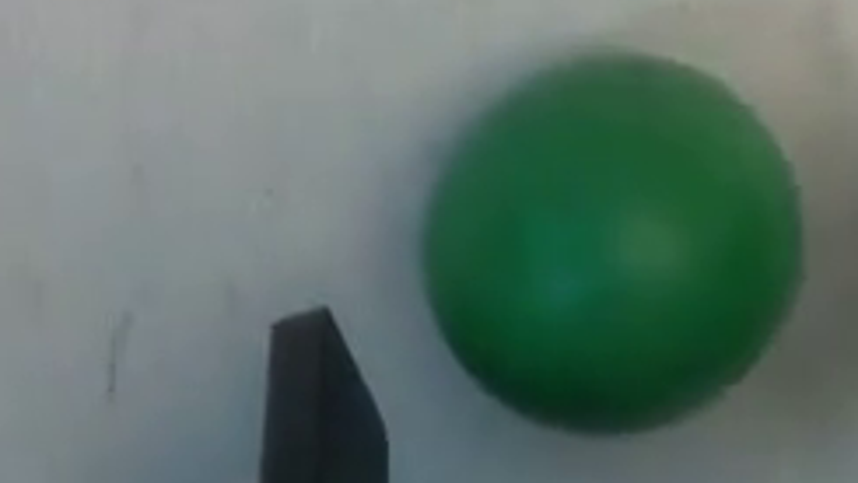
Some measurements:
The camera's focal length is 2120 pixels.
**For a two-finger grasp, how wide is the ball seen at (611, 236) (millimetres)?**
42mm

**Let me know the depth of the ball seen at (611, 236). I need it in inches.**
9in

